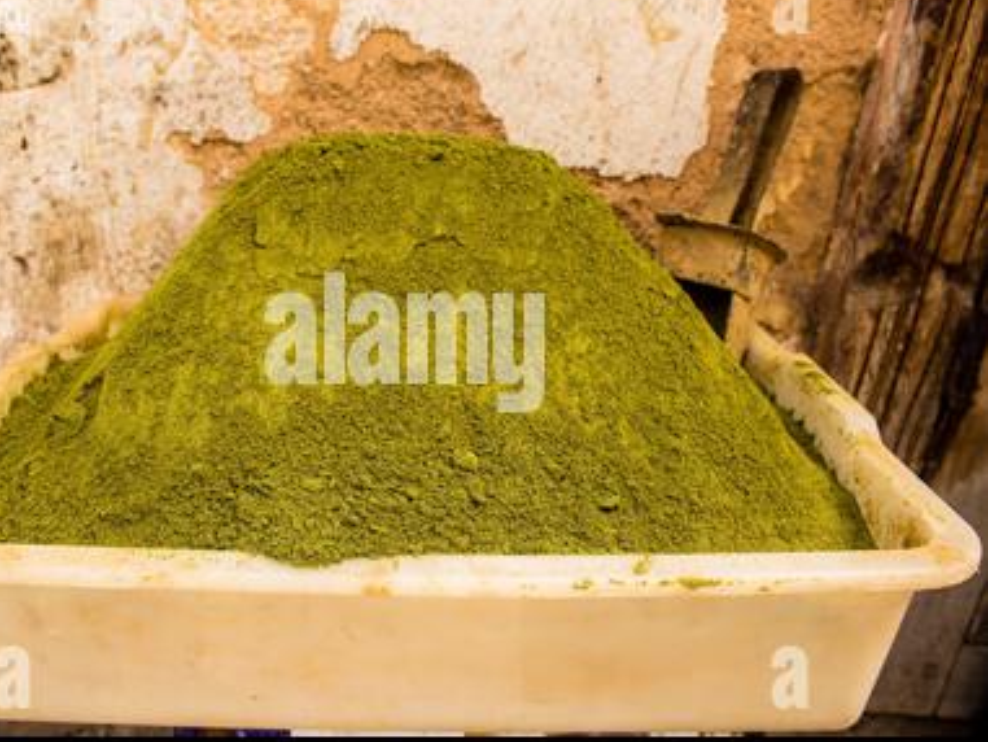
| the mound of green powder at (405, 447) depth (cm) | 75.5 |
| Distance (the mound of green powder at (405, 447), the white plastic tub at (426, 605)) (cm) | 9.4 |
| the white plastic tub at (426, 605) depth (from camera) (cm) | 71.0 |
